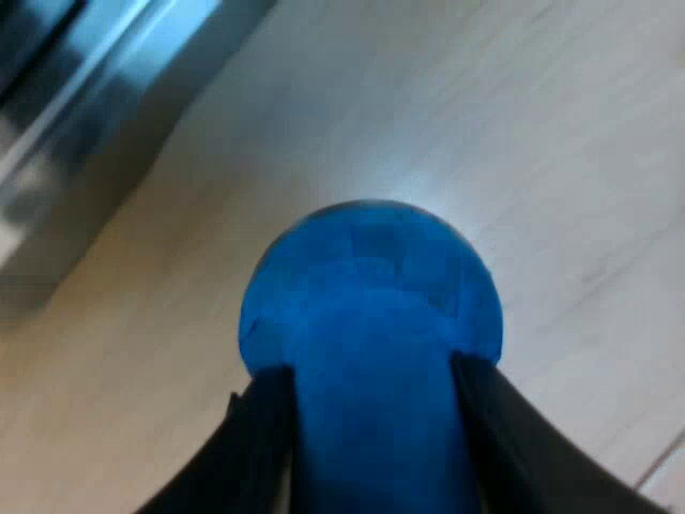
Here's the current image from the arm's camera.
Q1. between the pale wooden tabletop near (535,129) and the blue tamper near (369,289) which is further from camera
A1. pale wooden tabletop

Q2. between the surface at (428,405) and the surface at (269,238) which is further from camera
A2. surface at (269,238)

Q3. Looking at this photo, what's the depth of the surface at (502,186)? Give it in centimetres. Leave out the unit.
A3. 26.9

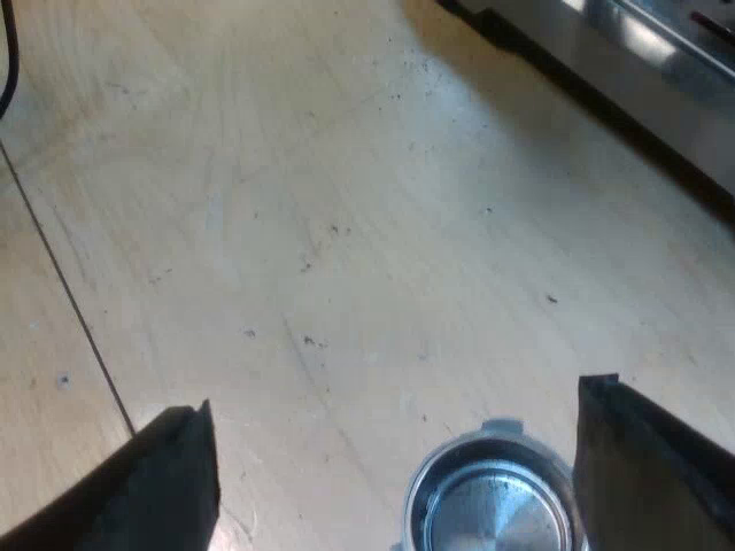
Q4. between the light wooden tabletop near (345,230) and the holder near (492,505) which is further from camera
A4. light wooden tabletop

Q5. between the surface at (405,154) and the surface at (386,373) which is further from camera
A5. surface at (405,154)

Q6. Looking at this photo, what's the depth of the surface at (327,293)? Give it in centimetres. Leave out the unit.
A6. 31.1

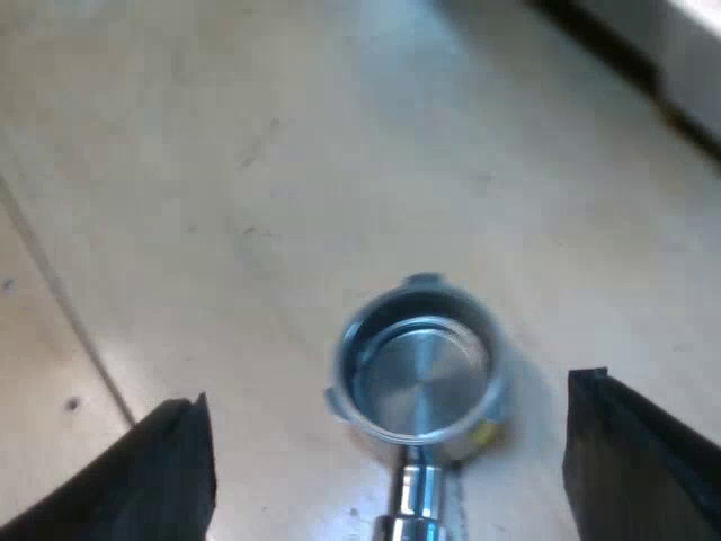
Q7. between the metal holder near (419,366) and the surface at (1,136) which is further from camera
A7. surface at (1,136)

Q8. between the surface at (27,186) and the surface at (607,393) which is further from camera
A8. surface at (27,186)

Q9. Looking at this photo, what's the depth of the surface at (216,63)? Give it in centimetres. Leave out the unit.
A9. 35.5

